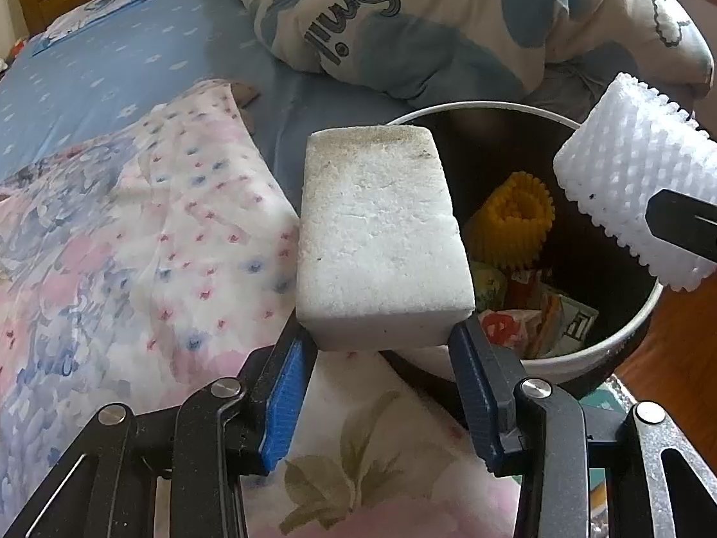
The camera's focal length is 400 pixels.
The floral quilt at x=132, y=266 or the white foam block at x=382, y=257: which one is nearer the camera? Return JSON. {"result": "white foam block"}
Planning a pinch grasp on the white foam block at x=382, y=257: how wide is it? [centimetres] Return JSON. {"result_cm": 4.7}
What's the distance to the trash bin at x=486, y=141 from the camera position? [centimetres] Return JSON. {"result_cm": 29.2}
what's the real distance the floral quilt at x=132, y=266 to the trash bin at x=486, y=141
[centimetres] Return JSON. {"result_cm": 26.9}
